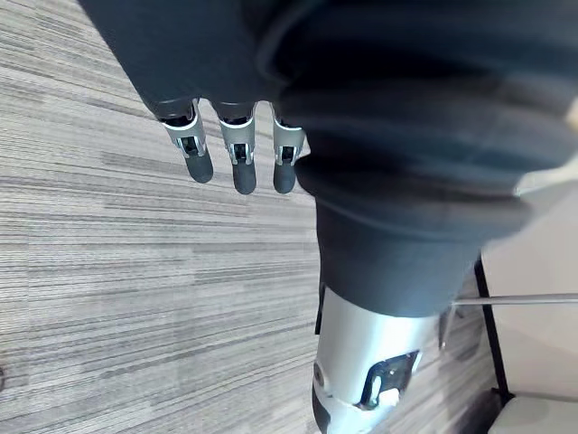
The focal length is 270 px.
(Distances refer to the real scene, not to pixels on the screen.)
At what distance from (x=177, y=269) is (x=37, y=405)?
0.28 metres

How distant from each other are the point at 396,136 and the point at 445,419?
57.12 inches

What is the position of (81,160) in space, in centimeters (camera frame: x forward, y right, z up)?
(49.4, -38.8, 11.8)

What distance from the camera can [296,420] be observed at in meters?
0.67

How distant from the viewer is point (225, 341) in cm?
59.9

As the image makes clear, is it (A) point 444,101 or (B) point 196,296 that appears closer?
(A) point 444,101

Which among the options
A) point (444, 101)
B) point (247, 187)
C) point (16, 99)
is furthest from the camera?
point (16, 99)

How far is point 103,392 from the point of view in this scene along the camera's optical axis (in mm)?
450

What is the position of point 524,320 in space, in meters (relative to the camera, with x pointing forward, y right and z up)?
(1.515, 1.272, -0.527)

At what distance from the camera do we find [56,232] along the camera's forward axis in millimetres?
455

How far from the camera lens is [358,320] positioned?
7.7 cm

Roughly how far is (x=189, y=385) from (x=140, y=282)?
0.731ft

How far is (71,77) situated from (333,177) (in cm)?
66.6

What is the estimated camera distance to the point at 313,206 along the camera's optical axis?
862mm

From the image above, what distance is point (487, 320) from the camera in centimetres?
163.8

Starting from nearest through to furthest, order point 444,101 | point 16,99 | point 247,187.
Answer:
1. point 444,101
2. point 247,187
3. point 16,99

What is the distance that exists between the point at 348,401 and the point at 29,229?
56.5 cm

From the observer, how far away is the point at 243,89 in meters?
0.08

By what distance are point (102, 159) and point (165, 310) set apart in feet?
1.02

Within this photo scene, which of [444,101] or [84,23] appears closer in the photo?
[444,101]

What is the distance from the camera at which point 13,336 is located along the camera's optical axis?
1.297ft

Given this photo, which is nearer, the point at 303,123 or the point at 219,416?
the point at 303,123

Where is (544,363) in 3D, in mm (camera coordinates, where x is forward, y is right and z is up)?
(1449, 1332, -736)
